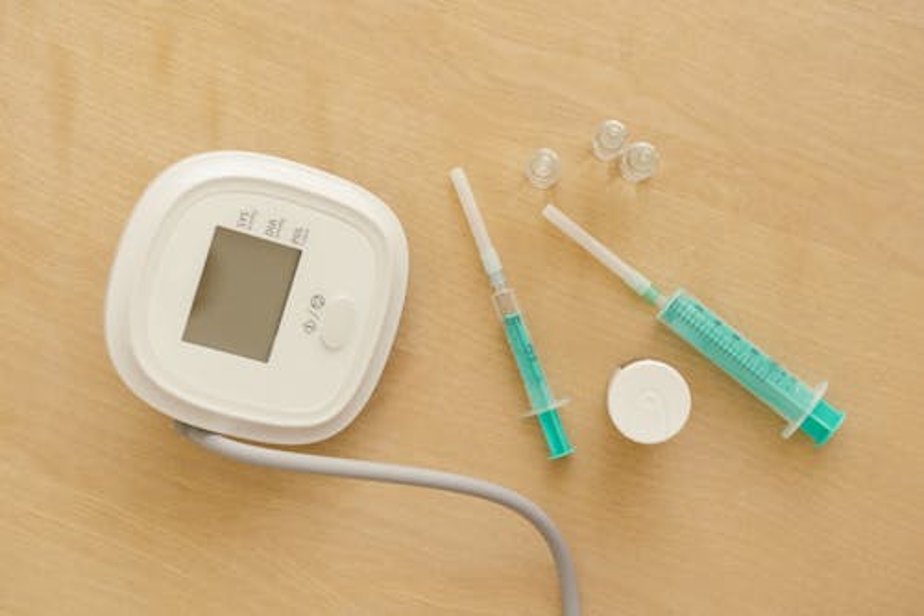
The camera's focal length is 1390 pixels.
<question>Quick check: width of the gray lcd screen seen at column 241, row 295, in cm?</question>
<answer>3.6</answer>
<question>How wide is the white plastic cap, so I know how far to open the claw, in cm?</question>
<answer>3.5</answer>
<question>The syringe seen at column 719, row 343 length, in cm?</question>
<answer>15.6</answer>
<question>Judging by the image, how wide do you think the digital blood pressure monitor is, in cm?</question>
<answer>12.1</answer>
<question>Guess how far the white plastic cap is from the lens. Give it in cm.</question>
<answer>58.4</answer>
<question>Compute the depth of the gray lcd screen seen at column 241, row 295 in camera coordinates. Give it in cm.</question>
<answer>57.9</answer>
